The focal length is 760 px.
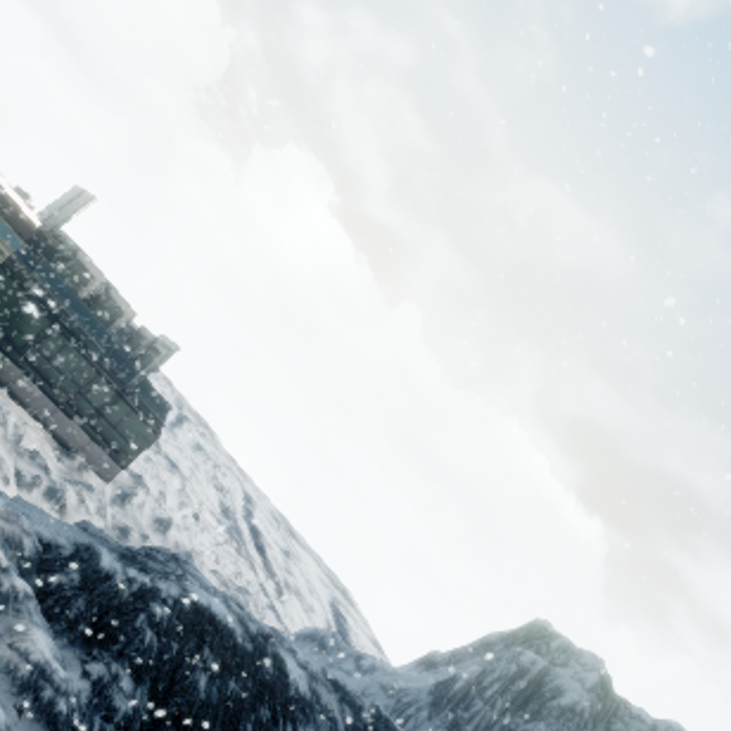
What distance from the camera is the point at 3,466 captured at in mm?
21802

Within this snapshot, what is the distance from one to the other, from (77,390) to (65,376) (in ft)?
2.30

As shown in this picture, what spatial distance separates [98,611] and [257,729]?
514 cm

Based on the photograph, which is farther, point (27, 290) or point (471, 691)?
point (471, 691)

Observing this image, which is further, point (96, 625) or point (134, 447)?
point (134, 447)

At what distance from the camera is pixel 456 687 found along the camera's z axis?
3481cm

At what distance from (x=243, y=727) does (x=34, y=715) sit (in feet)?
23.1

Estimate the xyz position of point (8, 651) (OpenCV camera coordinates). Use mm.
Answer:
(-5455, 4242, 12420)

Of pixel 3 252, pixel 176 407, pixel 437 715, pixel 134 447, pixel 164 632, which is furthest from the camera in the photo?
pixel 176 407

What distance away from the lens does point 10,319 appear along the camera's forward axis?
25.1 meters

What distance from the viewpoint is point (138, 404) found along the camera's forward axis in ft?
95.0

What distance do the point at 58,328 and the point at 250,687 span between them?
1356 cm

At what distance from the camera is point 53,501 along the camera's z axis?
23.2 m

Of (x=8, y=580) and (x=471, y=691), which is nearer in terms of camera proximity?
(x=8, y=580)

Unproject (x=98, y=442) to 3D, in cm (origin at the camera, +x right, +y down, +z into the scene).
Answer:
(-964, 257, 2821)

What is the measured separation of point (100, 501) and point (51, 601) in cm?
1046

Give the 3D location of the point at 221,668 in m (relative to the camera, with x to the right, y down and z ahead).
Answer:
(-3.23, 6.63, 18.33)

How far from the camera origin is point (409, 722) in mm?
33722

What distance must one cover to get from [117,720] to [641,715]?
92.9 ft

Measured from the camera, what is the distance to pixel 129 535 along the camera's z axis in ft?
91.5

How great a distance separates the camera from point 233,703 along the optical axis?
18310 millimetres

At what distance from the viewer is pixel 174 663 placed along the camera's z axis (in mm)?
17109

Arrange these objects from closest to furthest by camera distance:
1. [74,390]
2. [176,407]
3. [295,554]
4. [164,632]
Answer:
[164,632] → [74,390] → [176,407] → [295,554]
